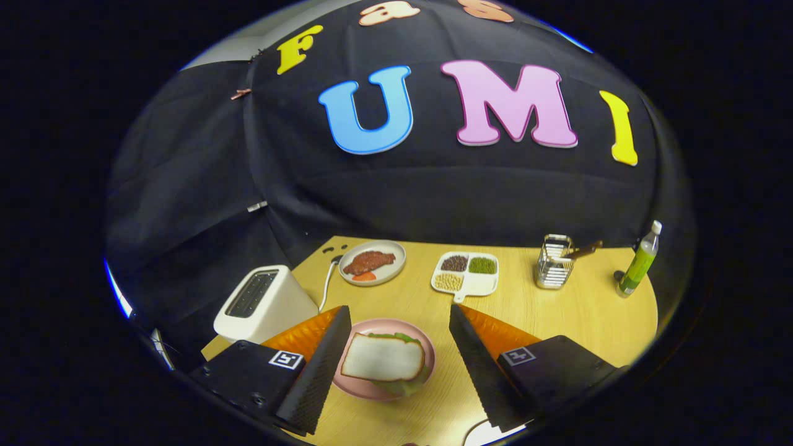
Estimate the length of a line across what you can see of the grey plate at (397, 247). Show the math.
Physical size ≈ 19.6 cm
Edge pixels: (340, 274), (405, 252)
Size in pixels = √((405 − 340)² + (274 − 252)²) = 69 px
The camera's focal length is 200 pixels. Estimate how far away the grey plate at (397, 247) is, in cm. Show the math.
Distance from the camera = focal length × physical size / size in pixels = 200 × 19.6 / 69 = 56.8 cm
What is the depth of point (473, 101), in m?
0.377
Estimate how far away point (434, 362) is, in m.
0.251
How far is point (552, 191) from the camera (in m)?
0.421
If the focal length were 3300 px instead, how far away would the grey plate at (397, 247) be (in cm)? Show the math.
Distance from the camera = focal length × physical size / size in pixels = 3300 × 19.6 / 69 = 937.4 cm
